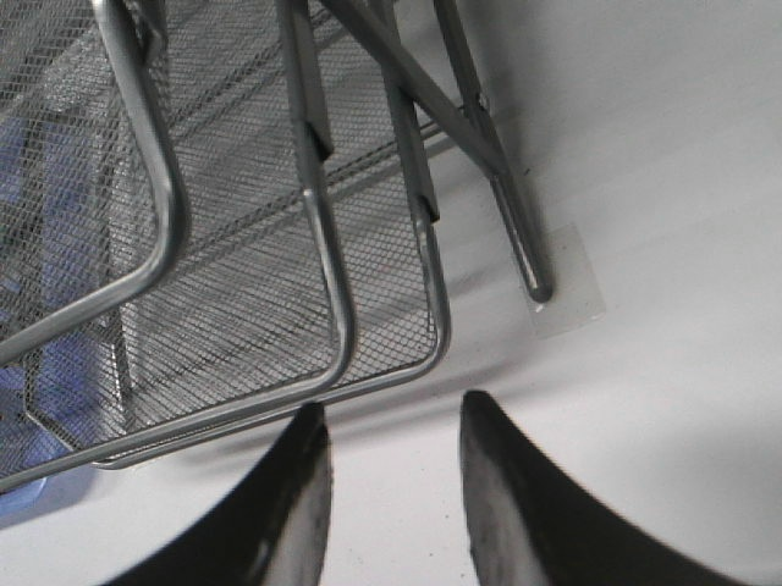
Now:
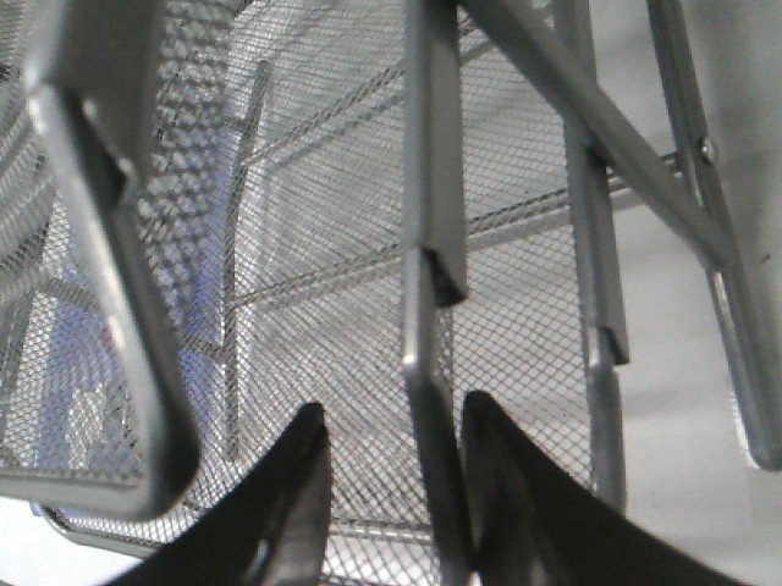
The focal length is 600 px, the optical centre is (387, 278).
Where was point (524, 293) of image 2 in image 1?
[371, 230]
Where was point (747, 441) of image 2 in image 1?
[527, 288]
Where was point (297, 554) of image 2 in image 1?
on the gripper
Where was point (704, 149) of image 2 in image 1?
[480, 101]
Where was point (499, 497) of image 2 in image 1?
on the gripper
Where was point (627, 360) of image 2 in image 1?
[438, 218]
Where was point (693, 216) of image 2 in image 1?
[473, 138]
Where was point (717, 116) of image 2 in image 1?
[488, 82]
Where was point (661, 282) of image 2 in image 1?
[465, 200]
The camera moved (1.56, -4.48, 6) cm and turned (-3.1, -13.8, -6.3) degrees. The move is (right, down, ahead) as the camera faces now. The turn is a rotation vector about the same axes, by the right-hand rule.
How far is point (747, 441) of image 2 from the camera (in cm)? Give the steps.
Same point in image 1: (527, 288)
Lens distortion: small
Corrected for the turn = (527, 288) rotated by (3.1, 13.8, 6.3) degrees = (691, 280)
Shift in y = 280 - 441 = -161 px
Pixels from centre = 280 - 278 = 2 px
Depth = (focal length · move down - pixels from centre · move ahead) / shift = (600 · (-4.48) - 2 · 6) / (-161) = (-2688 - 12) / (-161) = -2700 / (-161) = 16.8 cm
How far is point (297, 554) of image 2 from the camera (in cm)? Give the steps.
Same point in image 1: it moves with the camera, so can't triangulate
Depth by eye ≈ 7.9 cm
